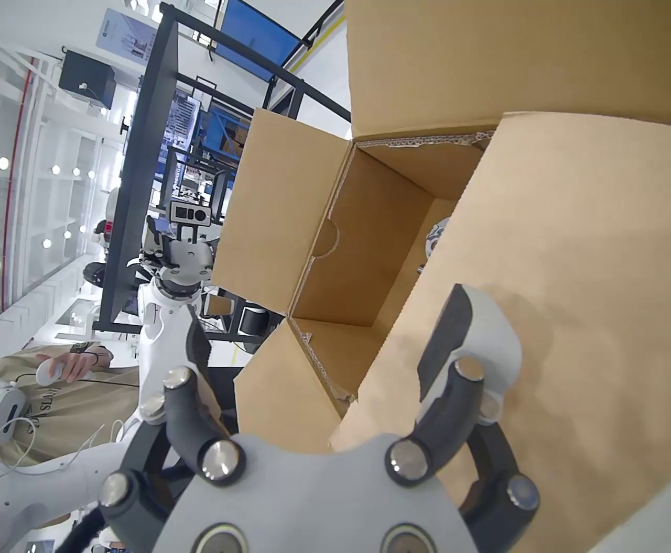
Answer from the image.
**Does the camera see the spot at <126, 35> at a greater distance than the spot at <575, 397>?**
yes

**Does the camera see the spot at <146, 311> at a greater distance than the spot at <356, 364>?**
yes

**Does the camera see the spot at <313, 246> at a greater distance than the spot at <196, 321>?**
yes

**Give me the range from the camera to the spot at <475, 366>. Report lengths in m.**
~0.072 metres

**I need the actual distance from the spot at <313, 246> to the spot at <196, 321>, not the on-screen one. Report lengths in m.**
~0.213 metres

